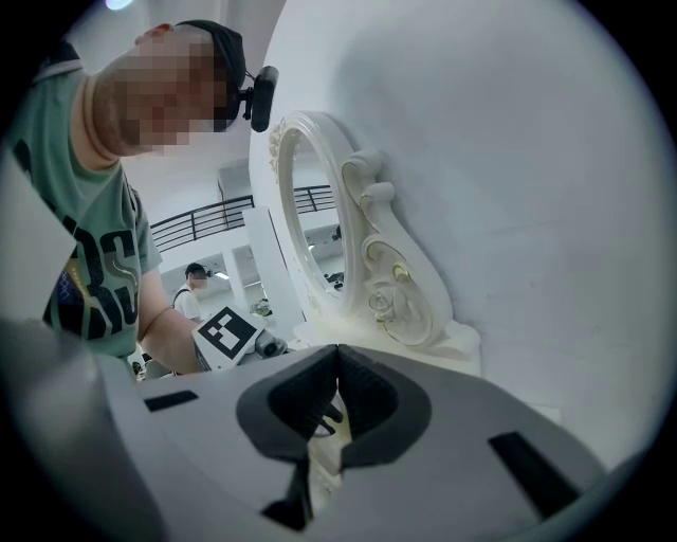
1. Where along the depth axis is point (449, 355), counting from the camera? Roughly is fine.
Roughly 0.18 m.
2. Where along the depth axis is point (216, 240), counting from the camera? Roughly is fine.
Roughly 3.02 m.
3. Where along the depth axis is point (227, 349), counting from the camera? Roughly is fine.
Roughly 0.14 m.
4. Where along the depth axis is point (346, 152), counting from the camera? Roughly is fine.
Roughly 0.24 m.
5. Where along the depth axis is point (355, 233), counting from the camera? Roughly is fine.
Roughly 0.26 m.
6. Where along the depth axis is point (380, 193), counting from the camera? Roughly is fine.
Roughly 0.21 m.
